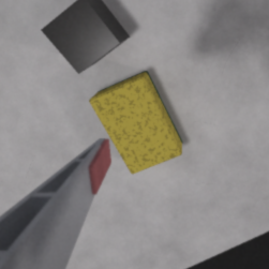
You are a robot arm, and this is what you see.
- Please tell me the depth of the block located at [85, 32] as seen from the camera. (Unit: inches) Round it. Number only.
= 10
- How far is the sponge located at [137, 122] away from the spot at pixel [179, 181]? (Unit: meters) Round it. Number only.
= 0.11
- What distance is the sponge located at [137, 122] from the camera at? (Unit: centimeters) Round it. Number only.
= 30
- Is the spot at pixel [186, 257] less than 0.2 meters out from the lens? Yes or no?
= no
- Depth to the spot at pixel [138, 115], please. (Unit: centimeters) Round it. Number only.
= 29
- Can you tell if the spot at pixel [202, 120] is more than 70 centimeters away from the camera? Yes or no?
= no
